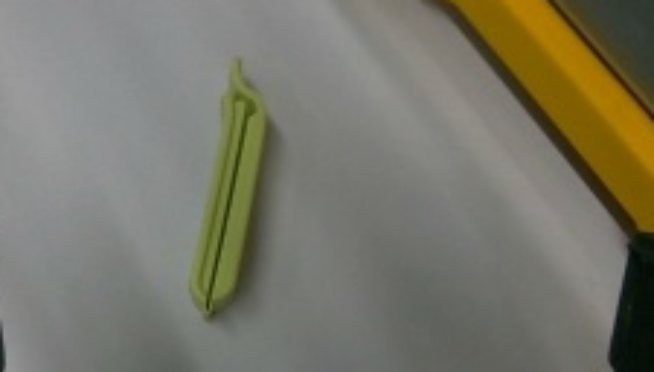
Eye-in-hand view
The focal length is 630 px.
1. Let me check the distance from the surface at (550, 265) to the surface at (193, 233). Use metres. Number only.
0.092
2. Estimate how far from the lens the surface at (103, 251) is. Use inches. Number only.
5.8
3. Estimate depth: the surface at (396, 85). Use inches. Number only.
7.2
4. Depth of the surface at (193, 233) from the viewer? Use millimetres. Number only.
154
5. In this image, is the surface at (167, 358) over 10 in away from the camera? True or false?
False.
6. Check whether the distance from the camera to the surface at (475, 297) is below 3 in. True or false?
False.
